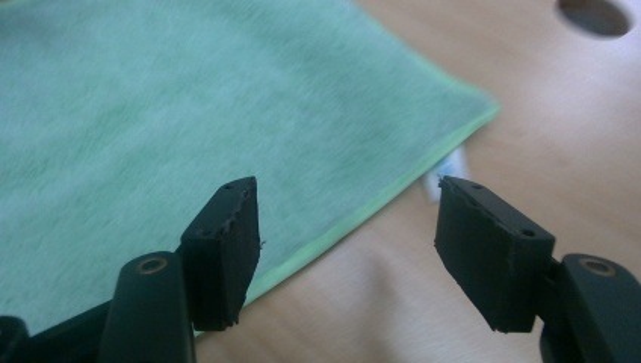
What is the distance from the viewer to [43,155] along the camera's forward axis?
16.4 cm

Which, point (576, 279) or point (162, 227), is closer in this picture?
point (576, 279)

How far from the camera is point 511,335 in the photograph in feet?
0.435

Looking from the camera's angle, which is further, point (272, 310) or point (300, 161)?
point (300, 161)

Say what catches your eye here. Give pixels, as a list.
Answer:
- small white tag [452, 173]

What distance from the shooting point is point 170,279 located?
6.2cm

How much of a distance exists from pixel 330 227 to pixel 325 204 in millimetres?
11

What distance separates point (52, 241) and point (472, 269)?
17.0 cm

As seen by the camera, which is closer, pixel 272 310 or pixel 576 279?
pixel 576 279

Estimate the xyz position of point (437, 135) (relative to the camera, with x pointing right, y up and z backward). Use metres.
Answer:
(0.063, 0.025, -0.177)

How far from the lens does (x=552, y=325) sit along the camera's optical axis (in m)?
0.065

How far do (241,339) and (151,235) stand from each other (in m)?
0.061

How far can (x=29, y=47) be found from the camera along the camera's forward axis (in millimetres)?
197

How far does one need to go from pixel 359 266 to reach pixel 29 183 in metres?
0.162

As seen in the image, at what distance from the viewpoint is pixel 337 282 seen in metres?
0.142

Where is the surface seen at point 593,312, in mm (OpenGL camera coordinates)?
(45, -22, -54)

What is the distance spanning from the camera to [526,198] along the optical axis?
16.2 centimetres

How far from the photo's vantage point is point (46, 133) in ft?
0.557
